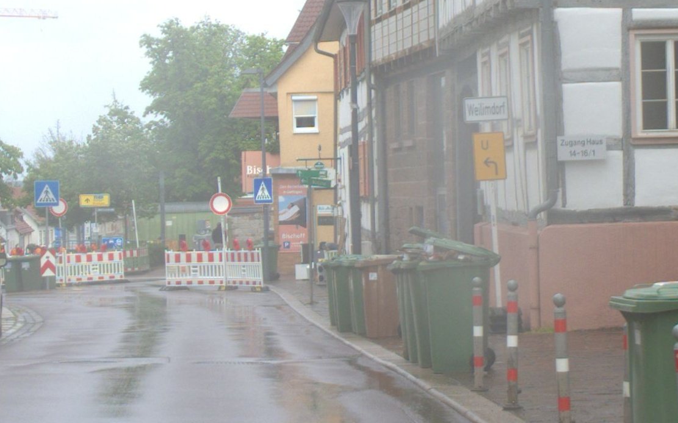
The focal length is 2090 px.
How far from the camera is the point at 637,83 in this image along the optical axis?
2624 cm

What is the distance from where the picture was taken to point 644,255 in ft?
85.7

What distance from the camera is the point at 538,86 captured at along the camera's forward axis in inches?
1108

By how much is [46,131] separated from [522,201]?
32.7 meters

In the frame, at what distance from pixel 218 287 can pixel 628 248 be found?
30714mm

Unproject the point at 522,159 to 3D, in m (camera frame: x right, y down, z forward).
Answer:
(2.39, -0.67, 27.38)

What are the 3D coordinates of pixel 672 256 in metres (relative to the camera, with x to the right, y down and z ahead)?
(4.13, 0.55, 26.14)

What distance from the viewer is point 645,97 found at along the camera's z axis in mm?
26274

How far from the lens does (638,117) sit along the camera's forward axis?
2623cm

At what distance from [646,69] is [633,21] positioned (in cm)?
61

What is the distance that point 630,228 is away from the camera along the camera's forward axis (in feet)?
88.0

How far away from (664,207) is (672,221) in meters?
0.49

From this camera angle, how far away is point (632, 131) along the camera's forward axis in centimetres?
2624

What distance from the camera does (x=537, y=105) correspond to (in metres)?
28.0

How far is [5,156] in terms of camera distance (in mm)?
63974

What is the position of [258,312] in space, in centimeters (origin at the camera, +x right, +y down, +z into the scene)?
(-212, 266, 5497)
